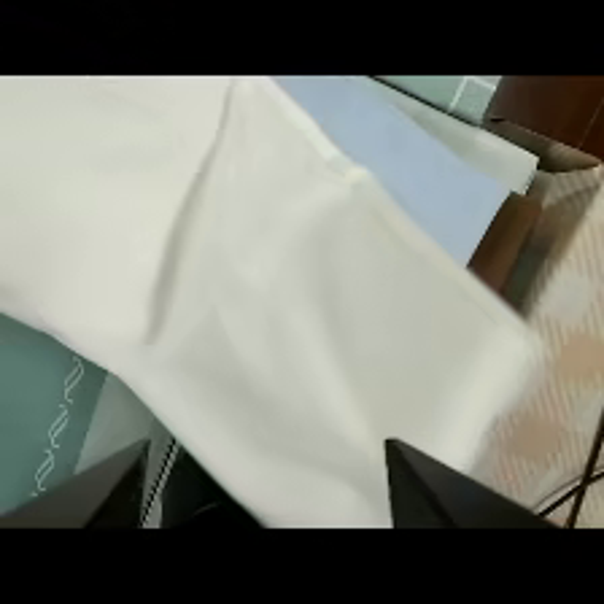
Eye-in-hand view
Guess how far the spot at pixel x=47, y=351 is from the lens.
approx. 0.418 metres
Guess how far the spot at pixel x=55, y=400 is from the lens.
approx. 0.428 metres
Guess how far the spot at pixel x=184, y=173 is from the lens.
approx. 0.384 metres
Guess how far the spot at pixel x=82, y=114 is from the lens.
approx. 0.372 metres
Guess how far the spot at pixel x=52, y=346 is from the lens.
approx. 0.417 metres
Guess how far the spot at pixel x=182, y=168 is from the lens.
approx. 0.383 metres
